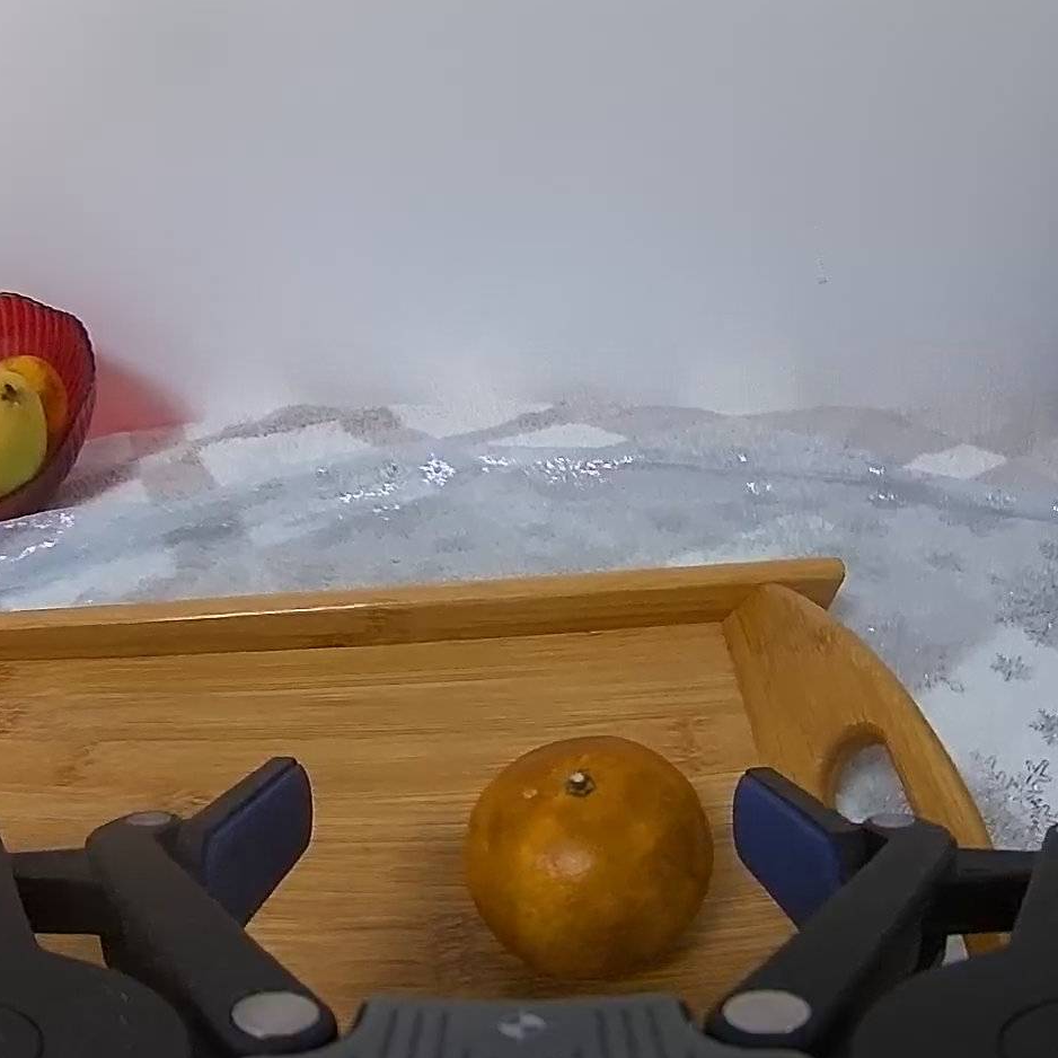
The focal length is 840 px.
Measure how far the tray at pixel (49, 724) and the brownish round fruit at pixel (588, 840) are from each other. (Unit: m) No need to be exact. 0.21 meters
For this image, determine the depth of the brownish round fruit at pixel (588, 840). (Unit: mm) 158 millimeters
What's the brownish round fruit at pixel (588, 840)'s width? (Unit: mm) 51 millimeters
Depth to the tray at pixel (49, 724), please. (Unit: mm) 258 millimeters
